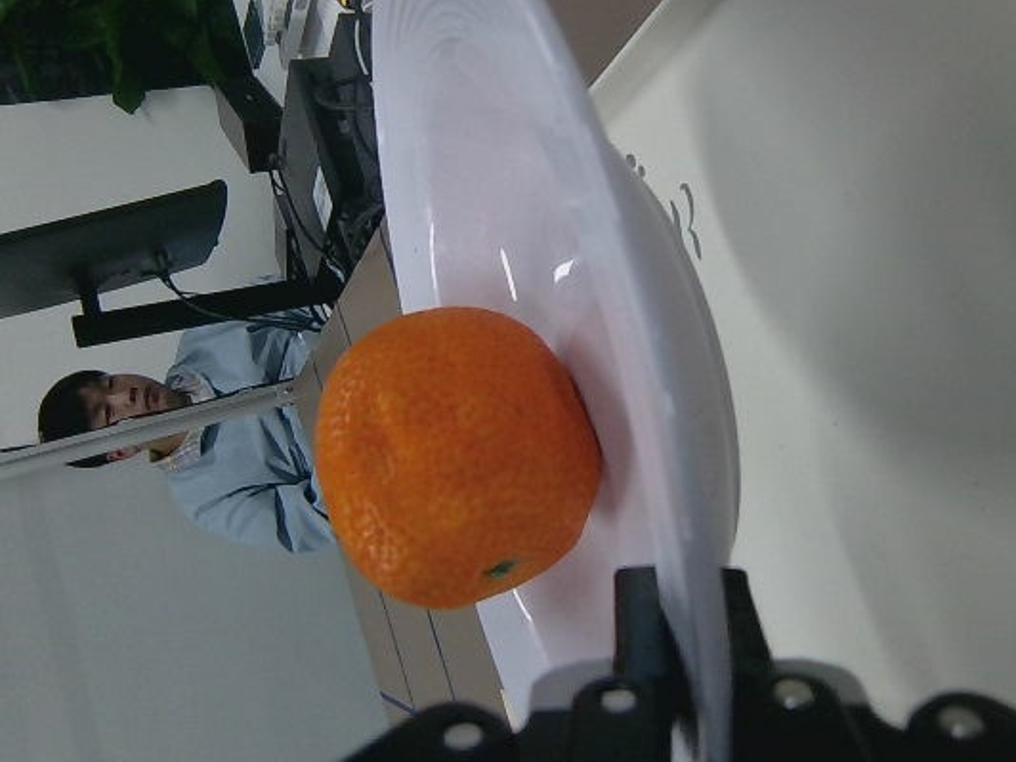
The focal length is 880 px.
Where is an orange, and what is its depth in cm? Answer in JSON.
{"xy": [461, 466], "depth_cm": 17.3}
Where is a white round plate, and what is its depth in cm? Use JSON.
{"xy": [520, 216], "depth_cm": 22.8}
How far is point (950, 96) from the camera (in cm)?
22.9
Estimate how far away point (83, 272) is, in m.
1.03
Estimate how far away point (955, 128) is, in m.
0.23
